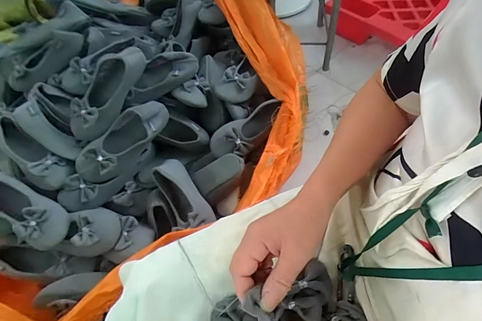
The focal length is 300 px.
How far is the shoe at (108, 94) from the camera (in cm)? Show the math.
Opposite edges: (135, 47), (76, 139)
Physical size parallel to the image plane: about 26.0 cm
Size in the image = sqrt((135 - 76)^2 + (139 - 47)^2) = 109 px
Distance = focal length * physical size / size in the image = 300 * 26.0 / 109 = 71.6 cm
